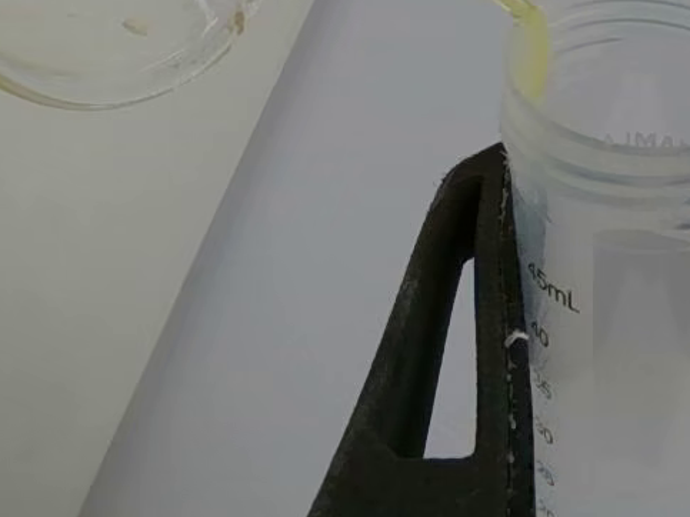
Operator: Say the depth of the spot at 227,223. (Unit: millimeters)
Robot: Approximately 388mm.
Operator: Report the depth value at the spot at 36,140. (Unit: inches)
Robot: Approximately 10.7in.
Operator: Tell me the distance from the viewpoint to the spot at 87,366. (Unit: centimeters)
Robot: Approximately 33.9cm.
